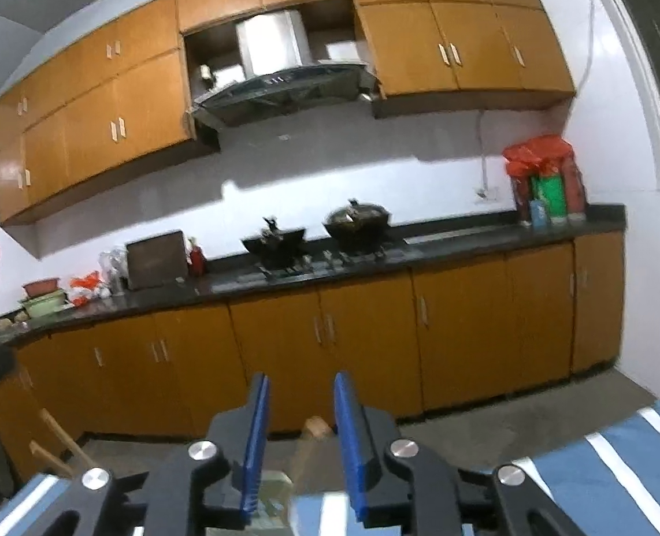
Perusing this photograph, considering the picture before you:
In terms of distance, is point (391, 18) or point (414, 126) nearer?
point (391, 18)

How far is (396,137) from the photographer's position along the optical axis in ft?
6.00

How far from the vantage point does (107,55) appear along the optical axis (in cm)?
142.6

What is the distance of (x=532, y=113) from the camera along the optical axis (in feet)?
5.78

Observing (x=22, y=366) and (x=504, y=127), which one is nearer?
(x=22, y=366)

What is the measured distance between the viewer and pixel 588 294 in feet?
4.38

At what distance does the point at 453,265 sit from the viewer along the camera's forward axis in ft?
4.42

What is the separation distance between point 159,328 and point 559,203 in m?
2.08

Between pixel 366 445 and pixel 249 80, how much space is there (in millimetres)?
1588

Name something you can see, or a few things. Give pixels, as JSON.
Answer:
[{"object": "wooden chair", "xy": [61, 433]}]

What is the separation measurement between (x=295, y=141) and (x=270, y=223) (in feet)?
1.99

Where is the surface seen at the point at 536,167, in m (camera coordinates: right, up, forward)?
(1.093, 0.544, 1.596)

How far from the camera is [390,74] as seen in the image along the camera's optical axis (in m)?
1.44

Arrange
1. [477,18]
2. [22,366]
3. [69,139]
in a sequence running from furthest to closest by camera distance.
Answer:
1. [69,139]
2. [477,18]
3. [22,366]

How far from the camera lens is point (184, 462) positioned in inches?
2.78

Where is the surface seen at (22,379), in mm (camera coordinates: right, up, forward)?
(-1497, -518, 1186)

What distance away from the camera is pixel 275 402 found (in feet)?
4.79

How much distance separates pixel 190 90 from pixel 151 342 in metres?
1.23
